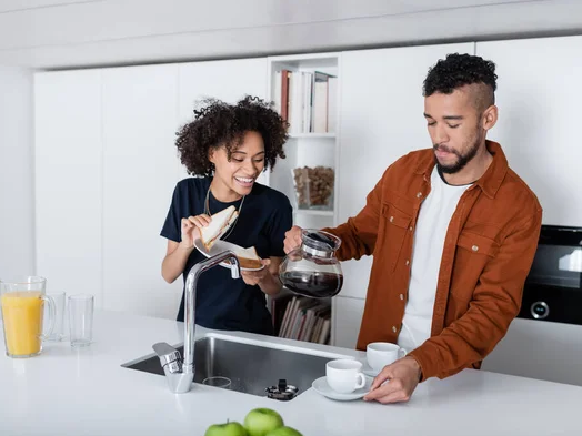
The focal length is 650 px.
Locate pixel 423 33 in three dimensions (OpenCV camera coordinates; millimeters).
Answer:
(552, -767, 2708)

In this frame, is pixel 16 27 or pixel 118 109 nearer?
pixel 16 27

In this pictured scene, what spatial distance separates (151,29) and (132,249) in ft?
4.58

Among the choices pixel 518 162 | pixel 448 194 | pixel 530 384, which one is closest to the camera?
pixel 530 384

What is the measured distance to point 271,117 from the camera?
241 cm

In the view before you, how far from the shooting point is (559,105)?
8.58 ft

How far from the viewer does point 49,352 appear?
1.85 metres

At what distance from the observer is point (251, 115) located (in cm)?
229

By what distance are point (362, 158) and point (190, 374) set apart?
1699 millimetres

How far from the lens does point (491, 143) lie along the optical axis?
2107 millimetres

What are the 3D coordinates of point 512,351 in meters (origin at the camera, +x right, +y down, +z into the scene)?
(0.94, 0.56, 2.75)

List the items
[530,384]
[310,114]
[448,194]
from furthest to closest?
1. [310,114]
2. [448,194]
3. [530,384]

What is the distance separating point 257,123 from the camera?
7.55 ft

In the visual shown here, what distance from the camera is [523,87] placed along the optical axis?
8.74ft

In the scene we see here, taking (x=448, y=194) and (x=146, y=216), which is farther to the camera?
(x=146, y=216)

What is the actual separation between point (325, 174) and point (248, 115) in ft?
3.23

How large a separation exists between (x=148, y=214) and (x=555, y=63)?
2224mm

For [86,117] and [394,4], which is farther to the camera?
[86,117]

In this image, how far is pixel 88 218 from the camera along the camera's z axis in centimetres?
390

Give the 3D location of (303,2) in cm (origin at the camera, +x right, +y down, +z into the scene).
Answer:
(4, -74, 225)

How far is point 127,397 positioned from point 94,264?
2.49 metres

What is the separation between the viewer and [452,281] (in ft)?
6.56

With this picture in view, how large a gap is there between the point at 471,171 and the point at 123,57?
7.27 feet
